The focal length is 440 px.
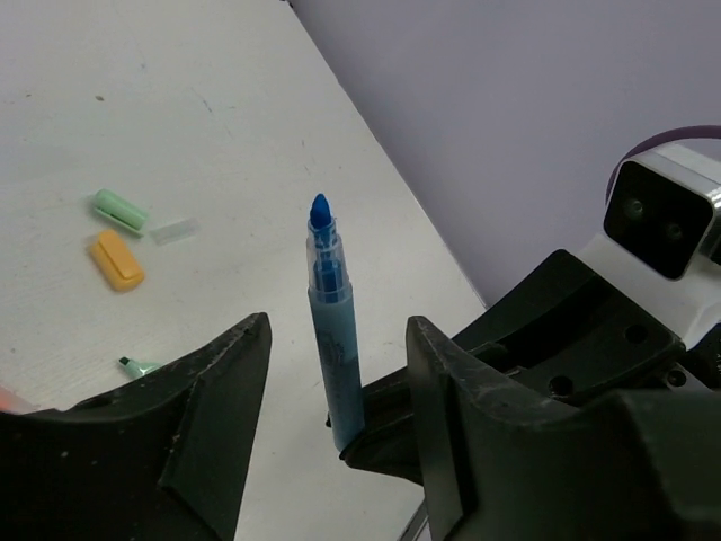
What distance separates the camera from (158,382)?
8.9 cm

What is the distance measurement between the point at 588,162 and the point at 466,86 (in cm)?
20.2

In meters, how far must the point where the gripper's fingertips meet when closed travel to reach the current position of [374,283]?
0.383

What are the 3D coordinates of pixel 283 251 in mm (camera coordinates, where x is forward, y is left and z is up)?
(459, 71, 23)

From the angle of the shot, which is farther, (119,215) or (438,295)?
(438,295)

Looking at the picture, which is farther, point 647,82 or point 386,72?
point 386,72

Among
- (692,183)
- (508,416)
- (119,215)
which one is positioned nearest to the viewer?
(508,416)

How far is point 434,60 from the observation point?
65.6cm

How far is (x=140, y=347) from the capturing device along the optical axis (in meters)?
0.325

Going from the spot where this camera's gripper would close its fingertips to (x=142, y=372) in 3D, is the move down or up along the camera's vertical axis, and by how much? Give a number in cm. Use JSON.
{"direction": "down", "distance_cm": 5.2}

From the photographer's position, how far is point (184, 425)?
2.48 inches

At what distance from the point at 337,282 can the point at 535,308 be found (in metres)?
0.109

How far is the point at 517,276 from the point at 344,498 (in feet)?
1.481

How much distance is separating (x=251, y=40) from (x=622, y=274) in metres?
0.566

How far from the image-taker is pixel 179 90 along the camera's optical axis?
1.516 feet

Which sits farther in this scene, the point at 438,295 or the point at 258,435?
the point at 438,295

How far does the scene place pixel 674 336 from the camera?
0.155m

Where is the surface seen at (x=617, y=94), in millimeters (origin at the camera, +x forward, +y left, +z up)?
(548, -333, 226)

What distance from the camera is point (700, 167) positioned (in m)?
0.166

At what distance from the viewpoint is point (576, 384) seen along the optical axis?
0.514ft

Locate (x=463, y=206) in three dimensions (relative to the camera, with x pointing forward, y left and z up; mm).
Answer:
(704, -177, 108)

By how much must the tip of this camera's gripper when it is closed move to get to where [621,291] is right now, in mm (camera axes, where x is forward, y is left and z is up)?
(27, -114, 10)

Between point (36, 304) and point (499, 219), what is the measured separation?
592 mm

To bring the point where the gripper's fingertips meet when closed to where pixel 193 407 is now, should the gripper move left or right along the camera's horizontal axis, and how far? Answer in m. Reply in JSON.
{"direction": "left", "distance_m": 0.021}

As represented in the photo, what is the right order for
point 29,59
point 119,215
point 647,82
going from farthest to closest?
point 647,82, point 29,59, point 119,215

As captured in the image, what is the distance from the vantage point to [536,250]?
663 millimetres

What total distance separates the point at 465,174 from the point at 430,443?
665 millimetres
